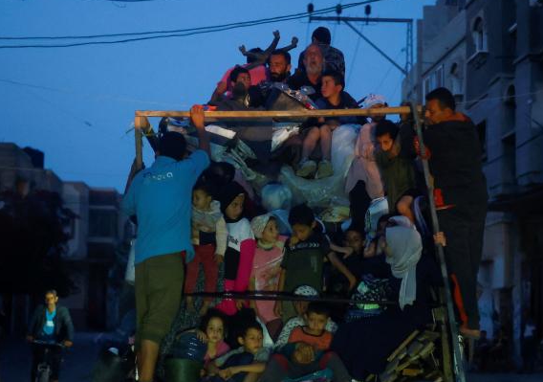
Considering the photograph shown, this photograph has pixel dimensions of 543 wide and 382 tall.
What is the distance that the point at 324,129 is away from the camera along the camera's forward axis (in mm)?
9381

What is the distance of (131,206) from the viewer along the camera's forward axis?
753 cm

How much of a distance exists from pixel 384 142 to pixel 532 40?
2088cm

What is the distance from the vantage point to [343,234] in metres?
8.38

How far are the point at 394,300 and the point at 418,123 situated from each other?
1.46 metres

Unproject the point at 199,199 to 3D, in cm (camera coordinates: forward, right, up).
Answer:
(798, -60, -7)

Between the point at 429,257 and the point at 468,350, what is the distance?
0.99 meters

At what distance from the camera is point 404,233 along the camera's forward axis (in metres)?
7.31

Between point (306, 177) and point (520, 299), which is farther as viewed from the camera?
point (520, 299)

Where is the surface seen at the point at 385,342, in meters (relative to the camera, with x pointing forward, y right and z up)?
(6.92, 0.83, -1.09)

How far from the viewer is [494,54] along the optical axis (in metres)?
31.0

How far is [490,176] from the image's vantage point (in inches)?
1232

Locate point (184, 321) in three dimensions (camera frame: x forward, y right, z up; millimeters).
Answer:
(7854, -707, -1063)

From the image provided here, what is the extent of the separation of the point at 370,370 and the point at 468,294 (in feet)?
3.16

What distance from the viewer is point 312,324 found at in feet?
24.0

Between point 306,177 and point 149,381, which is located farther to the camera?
point 306,177

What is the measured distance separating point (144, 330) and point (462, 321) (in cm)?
232

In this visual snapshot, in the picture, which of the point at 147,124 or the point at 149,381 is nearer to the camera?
the point at 149,381

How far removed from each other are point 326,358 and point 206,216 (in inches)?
67.0

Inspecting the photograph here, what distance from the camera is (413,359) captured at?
6587mm

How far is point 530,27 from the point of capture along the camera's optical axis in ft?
91.3

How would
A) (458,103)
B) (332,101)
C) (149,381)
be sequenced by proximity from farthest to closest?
(458,103) > (332,101) > (149,381)

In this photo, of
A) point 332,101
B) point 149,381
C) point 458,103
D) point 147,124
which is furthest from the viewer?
point 458,103
